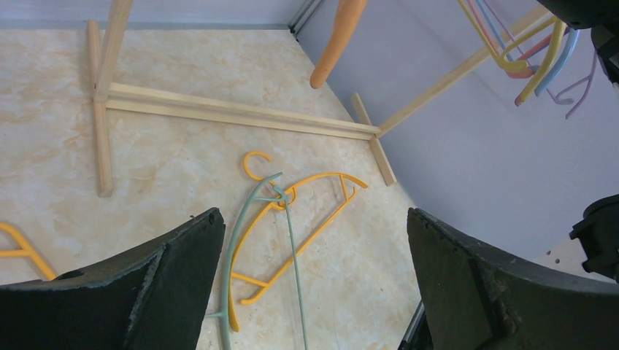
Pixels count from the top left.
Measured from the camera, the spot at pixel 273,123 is 60.4 centimetres away.
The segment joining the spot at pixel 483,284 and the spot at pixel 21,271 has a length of 39.9 centimetres.
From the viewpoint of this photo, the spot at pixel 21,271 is 30.1 centimetres away.
